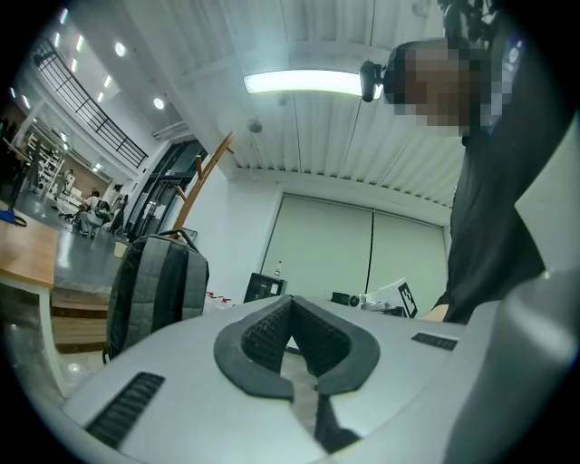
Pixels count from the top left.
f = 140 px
the spot at [365, 188] depth estimate	2.18 m.
viewer distance to the spot at [316, 181]	2.33 m.
the spot at [202, 276] depth estimate	0.39 m.
